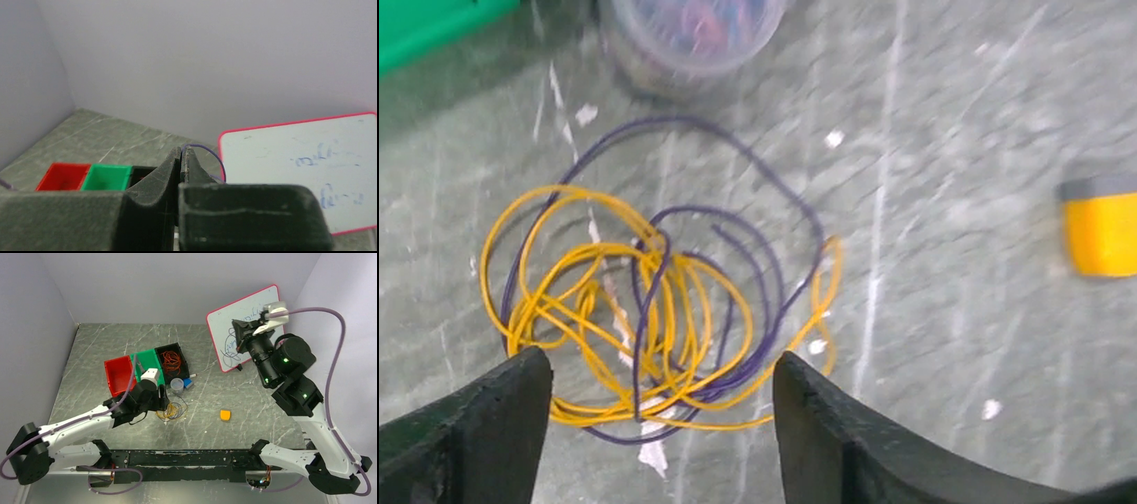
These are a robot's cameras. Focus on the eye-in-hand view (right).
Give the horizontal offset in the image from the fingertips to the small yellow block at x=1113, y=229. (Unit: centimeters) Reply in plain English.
Compared with the fingertips, the small yellow block at x=1113, y=229 sits off to the side by 21.9 centimeters right.
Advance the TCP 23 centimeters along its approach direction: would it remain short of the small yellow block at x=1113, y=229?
No.
